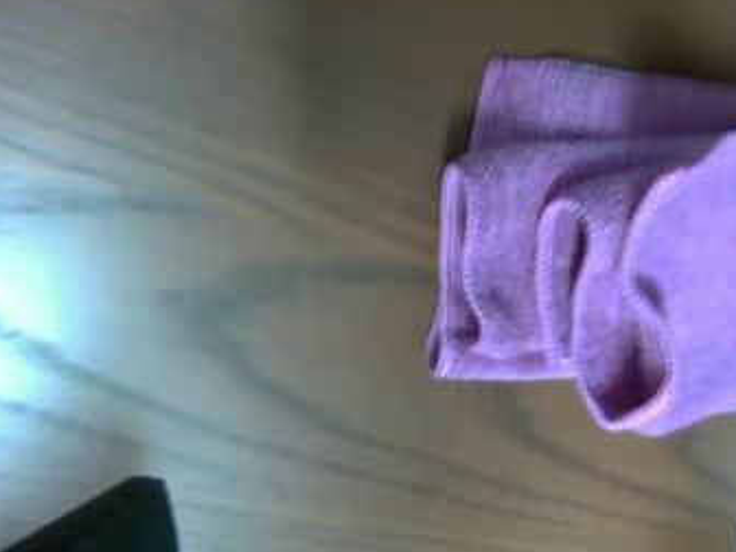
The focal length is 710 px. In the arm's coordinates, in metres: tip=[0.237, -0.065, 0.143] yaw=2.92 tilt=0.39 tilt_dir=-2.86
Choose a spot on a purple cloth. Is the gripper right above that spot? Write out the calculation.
Purple cloth: at (658, 198)
Where the gripper would land: (291, 245)
Offset right in the picture ≈ 0.120 m
Offset up in the picture ≈ 0.015 m
Picture right, in the arm's axes = (cos(yaw), sin(yaw)) = (cos(2.92), sin(2.92)) = (-0.976, 0.220)
Picture up, in the arm's axes = (-sin(yaw), cos(yaw)) = (-0.220, -0.976)
Move = offset right × picture right + offset up × picture up = 0.120 × (-0.976, 0.220) + 0.015 × (-0.220, -0.976) = (-0.120, 0.012) m
Goal = tip + move = (0.237, -0.065) + (-0.120, 0.012) = (0.117, -0.053) m
Length of the move = √((-0.120)² + 0.012²) = 0.121 m
Lined up (within 0.02 m)? 0.121 ≥ 0.02, so no
